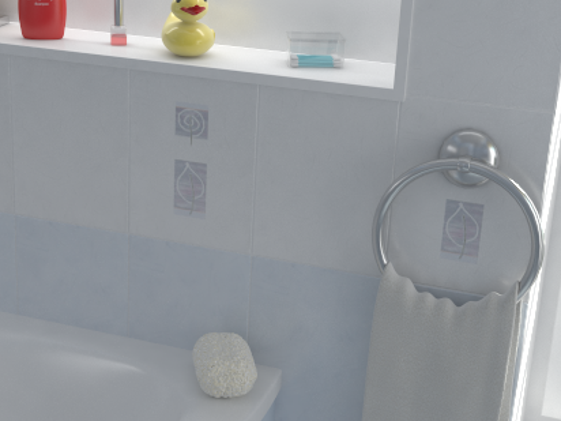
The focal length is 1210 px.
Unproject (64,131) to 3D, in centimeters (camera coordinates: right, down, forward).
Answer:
(-41, -15, 229)

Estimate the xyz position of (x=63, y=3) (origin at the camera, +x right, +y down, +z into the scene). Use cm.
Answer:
(-42, -40, 231)

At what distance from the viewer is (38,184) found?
7.70ft

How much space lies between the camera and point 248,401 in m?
2.15

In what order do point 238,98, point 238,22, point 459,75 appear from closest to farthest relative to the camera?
point 459,75 < point 238,98 < point 238,22

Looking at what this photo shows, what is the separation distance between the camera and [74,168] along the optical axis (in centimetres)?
231

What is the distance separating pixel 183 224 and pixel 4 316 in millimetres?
464

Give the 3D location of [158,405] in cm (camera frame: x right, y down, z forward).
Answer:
(-23, 36, 222)

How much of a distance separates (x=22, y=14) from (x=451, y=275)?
0.95 metres

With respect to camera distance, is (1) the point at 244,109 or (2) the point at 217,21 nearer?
(1) the point at 244,109

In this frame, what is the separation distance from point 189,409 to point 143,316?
30 centimetres

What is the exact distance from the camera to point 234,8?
2315 mm

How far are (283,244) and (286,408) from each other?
0.33 metres

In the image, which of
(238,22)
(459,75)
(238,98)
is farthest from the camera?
(238,22)

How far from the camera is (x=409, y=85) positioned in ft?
6.71

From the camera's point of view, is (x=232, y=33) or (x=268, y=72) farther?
(x=232, y=33)

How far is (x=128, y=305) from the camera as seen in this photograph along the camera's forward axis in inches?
93.0

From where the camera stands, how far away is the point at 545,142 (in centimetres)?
200

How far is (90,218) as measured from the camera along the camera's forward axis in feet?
7.65

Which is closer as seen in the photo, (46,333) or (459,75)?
(459,75)

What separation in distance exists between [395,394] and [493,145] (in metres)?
0.47

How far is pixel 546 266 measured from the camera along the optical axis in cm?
228

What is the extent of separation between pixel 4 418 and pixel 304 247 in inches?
27.9
